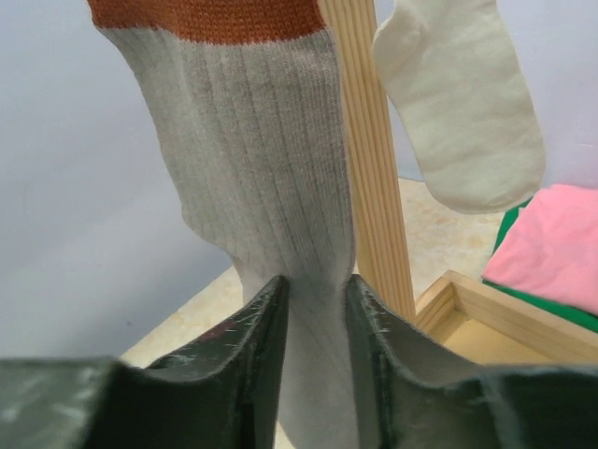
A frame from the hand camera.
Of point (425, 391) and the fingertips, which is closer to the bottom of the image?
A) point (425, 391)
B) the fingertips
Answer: A
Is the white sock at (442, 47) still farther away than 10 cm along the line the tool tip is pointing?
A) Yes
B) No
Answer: A
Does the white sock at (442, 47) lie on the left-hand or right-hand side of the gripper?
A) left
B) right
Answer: B
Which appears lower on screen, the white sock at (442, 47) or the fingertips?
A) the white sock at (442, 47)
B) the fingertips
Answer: B
